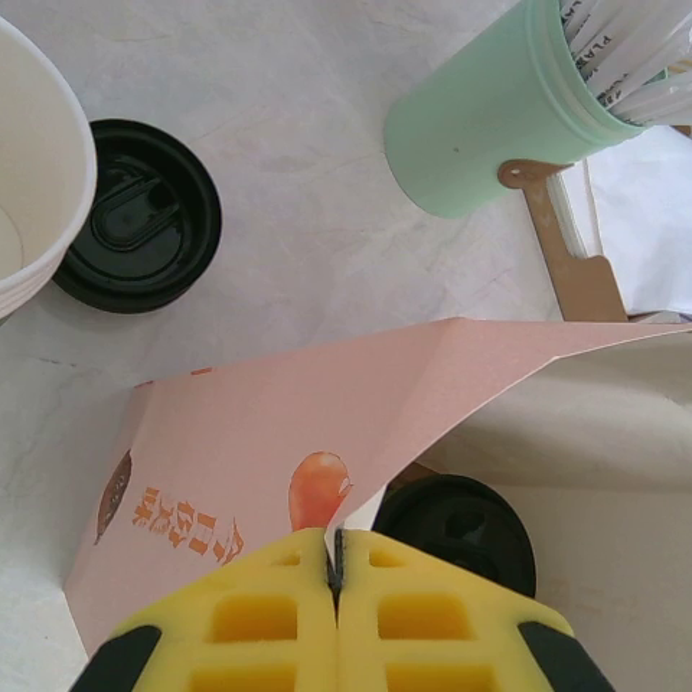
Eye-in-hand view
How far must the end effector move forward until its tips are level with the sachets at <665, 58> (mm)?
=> Roughly 231 millimetres ahead of the tips.
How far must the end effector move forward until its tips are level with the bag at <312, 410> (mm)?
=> Roughly 51 millimetres ahead of the tips.
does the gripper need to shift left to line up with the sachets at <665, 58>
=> No
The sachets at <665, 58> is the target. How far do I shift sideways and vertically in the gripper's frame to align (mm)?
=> It's 158 millimetres to the right and 79 millimetres up.
